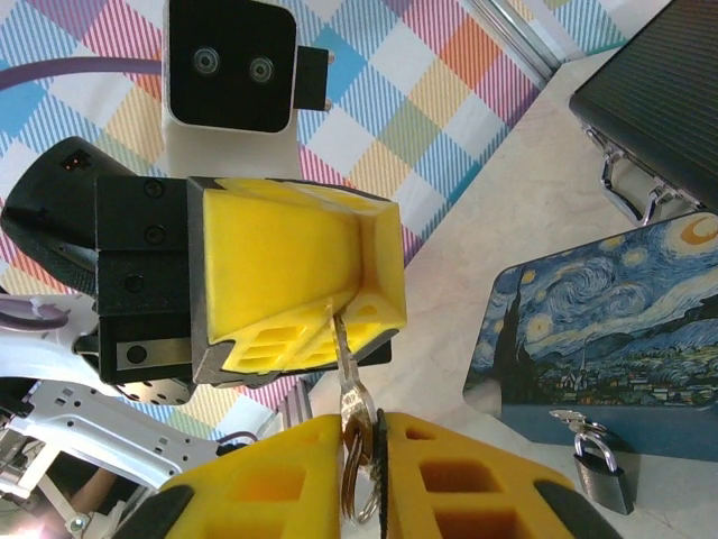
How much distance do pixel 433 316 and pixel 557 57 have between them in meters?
0.529

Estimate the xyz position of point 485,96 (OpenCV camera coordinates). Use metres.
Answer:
(0.238, -0.317, 0.795)

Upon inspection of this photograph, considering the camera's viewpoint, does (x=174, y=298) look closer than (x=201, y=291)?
No

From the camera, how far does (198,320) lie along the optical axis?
0.105 m

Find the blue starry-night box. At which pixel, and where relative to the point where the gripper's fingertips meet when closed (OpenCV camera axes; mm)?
(606, 326), offset (155, -1, 178)

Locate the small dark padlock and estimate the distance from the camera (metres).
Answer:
[600,473], 0.268 metres

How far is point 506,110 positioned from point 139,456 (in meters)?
0.787

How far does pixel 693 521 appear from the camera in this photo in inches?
9.61

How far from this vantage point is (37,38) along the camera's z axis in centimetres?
63.3

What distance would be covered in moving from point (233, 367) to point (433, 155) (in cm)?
75.0

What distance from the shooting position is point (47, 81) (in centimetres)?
65.1

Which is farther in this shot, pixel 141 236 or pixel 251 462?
pixel 141 236

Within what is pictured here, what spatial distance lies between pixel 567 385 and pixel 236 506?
0.856 feet

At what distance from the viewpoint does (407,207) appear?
32.10 inches

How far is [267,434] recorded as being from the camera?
32.10 inches

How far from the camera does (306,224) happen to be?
0.285ft

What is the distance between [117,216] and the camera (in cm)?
13.5

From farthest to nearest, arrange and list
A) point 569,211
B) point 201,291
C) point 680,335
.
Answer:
point 569,211, point 680,335, point 201,291

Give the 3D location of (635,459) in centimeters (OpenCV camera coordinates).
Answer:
(18.4, 12.3, 28.5)

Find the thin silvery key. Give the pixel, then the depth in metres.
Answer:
(346, 364), 0.092 metres
